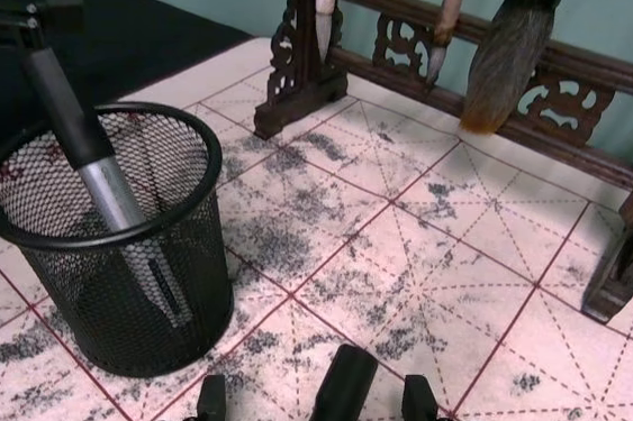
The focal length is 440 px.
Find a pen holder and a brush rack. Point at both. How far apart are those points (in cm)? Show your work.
Pen holder: at (108, 280), depth ≈ 15.9 cm
Brush rack: at (303, 83), depth ≈ 34.7 cm
Gap across the image ≈ 15.9 cm
Depth gap = 34.7 - 15.9 = 18.8 cm
Total distance = sqrt(gap across the image^2 + depth gap^2) = sqrt(15.9^2 + 18.8^2) = 24.6 cm
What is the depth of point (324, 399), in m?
0.19
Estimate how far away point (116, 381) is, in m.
0.21
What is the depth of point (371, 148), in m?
0.34
